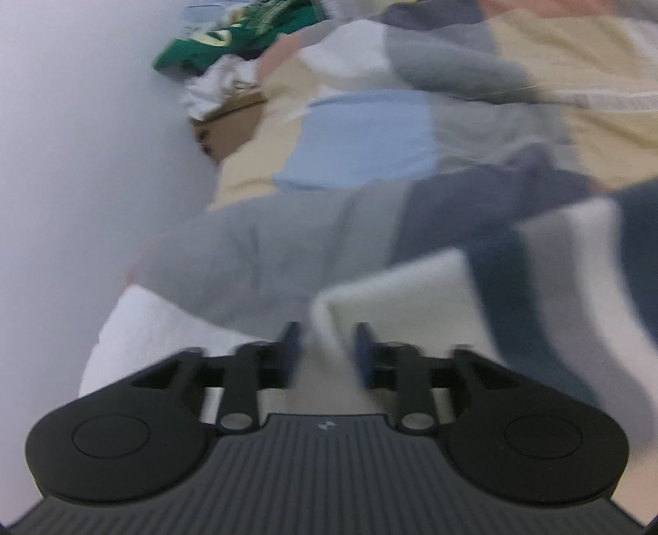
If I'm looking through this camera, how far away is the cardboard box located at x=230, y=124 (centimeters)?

Roughly 71.3 cm from the viewpoint.

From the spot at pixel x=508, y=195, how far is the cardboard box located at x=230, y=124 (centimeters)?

Close to 72.1 cm.

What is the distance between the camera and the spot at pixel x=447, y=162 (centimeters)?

I'd say 25.9 cm.

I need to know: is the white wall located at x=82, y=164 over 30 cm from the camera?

Yes.

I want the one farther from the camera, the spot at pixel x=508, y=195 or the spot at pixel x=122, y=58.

The spot at pixel x=122, y=58 is further away.

